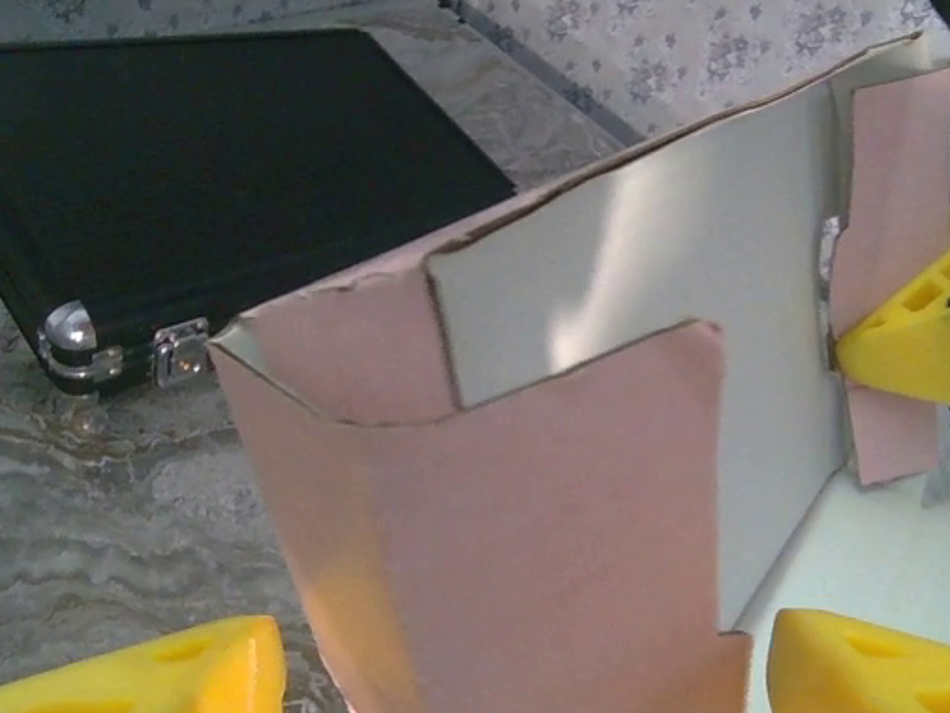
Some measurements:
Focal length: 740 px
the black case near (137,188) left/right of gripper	left
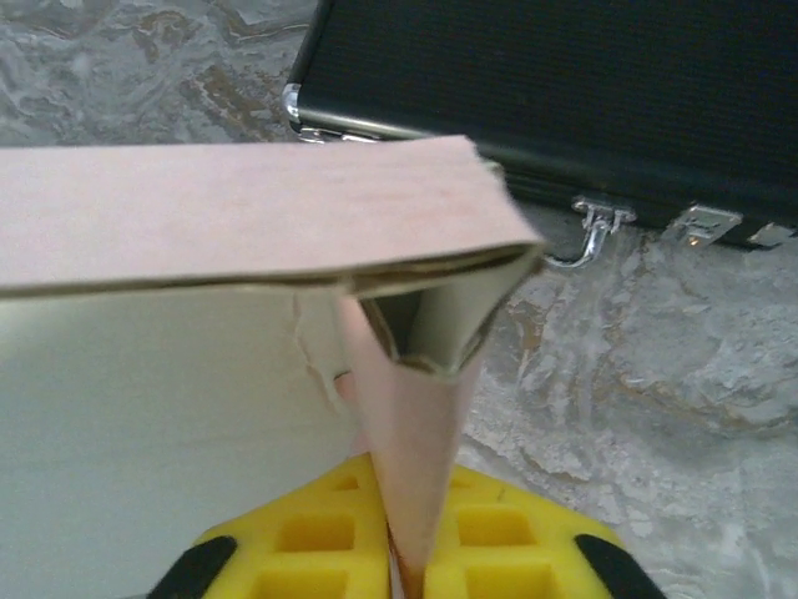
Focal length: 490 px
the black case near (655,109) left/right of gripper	right
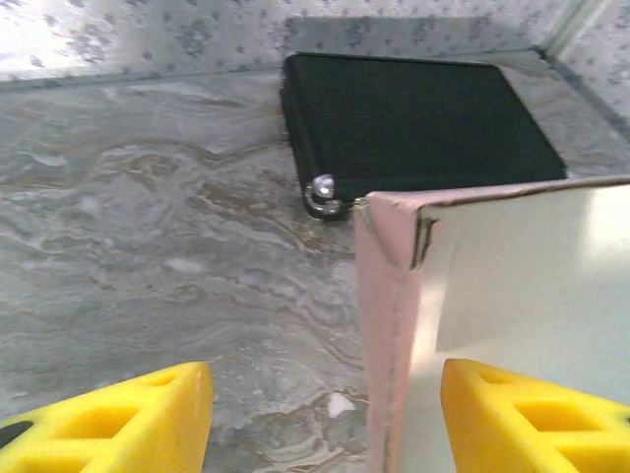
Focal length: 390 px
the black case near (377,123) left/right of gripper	right
